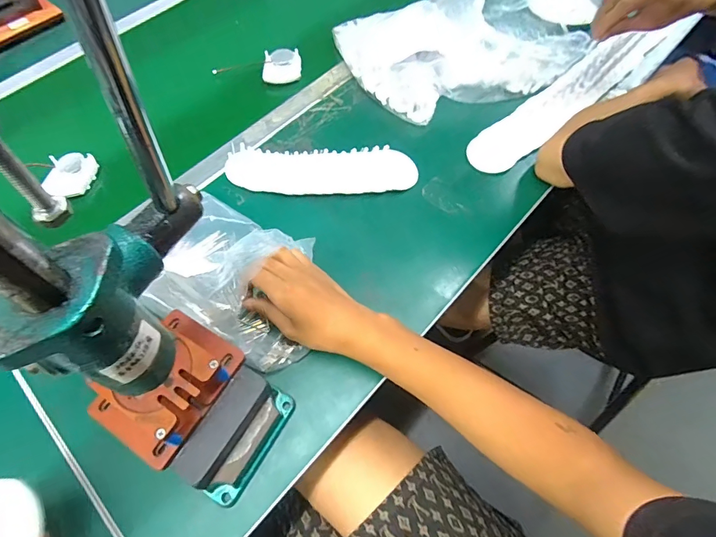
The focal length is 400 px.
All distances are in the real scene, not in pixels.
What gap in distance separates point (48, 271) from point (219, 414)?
229 millimetres

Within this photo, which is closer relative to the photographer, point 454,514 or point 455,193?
point 454,514

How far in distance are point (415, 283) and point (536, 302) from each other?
1.032 feet

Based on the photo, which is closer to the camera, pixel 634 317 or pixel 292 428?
pixel 292 428

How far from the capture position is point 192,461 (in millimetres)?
317

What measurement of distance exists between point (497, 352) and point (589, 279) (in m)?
0.577

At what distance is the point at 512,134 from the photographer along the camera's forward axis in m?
0.578

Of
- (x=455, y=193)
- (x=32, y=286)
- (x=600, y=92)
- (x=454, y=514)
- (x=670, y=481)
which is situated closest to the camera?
(x=32, y=286)

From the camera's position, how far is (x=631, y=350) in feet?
2.246

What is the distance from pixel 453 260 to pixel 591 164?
17.6 centimetres

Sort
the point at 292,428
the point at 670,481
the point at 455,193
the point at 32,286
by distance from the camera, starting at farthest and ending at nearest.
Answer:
the point at 670,481, the point at 455,193, the point at 292,428, the point at 32,286

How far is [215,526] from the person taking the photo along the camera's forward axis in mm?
342

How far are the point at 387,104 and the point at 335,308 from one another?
367 mm

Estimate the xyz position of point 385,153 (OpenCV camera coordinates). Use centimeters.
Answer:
(3.4, -15.0, 53.3)

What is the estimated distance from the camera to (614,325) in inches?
26.50

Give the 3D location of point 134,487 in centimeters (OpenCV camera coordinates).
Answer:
(-20.9, 20.4, 35.5)

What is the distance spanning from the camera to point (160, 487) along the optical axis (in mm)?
356

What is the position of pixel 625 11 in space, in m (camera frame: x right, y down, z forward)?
(0.341, -0.331, 0.561)

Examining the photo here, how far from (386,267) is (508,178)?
21.1 centimetres

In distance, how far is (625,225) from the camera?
1.639 feet

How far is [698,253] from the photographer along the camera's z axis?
0.506m

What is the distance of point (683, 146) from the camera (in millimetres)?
401
